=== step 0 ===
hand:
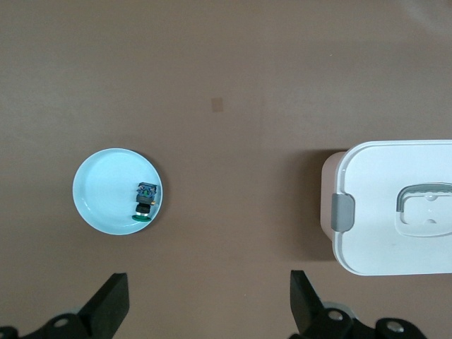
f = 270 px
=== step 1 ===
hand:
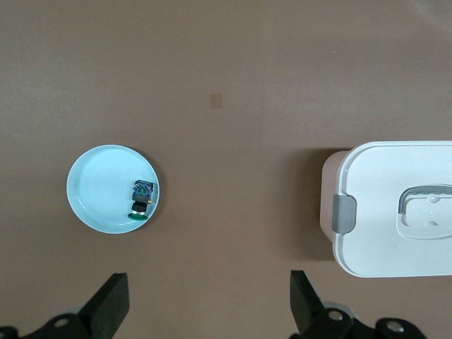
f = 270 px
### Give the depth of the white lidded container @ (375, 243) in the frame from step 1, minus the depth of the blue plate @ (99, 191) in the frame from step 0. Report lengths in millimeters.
-124 mm.

